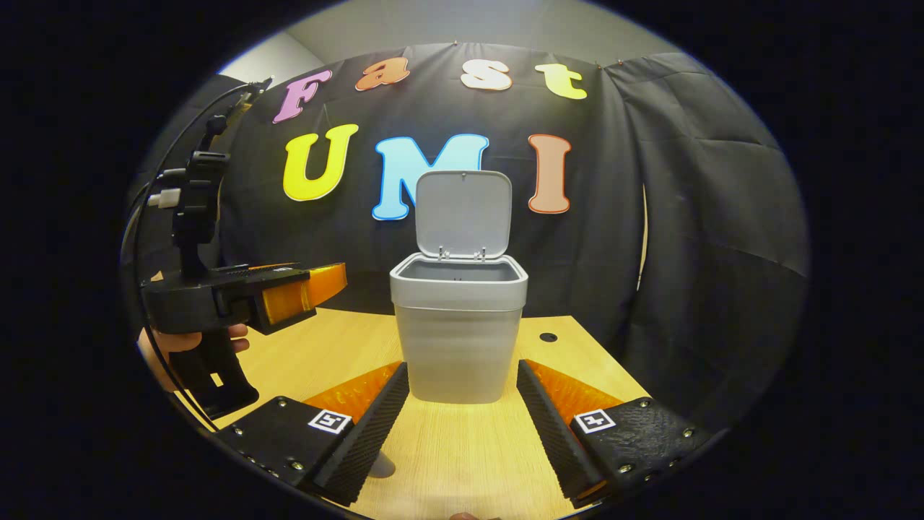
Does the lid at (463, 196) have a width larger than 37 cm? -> No
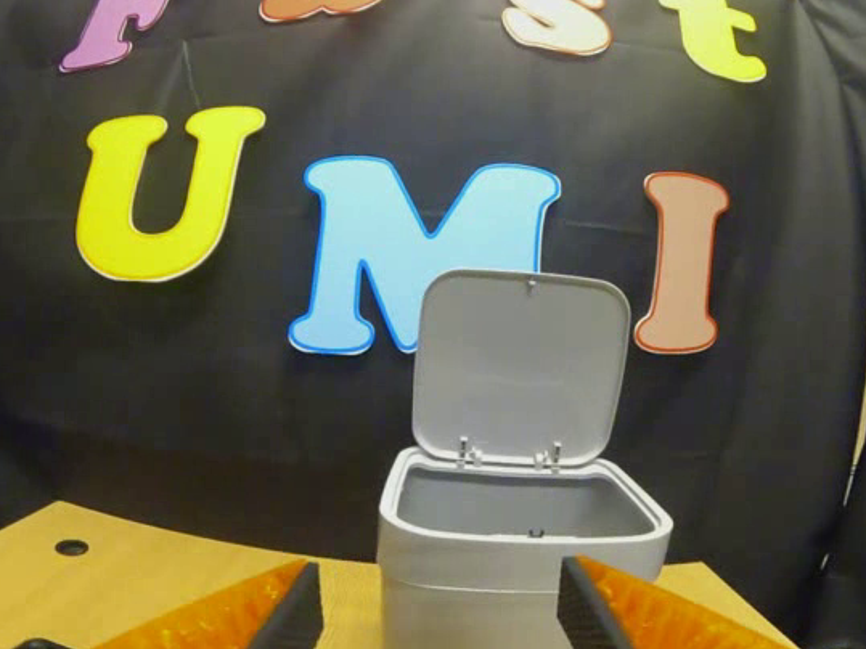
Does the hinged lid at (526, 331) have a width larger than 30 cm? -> No
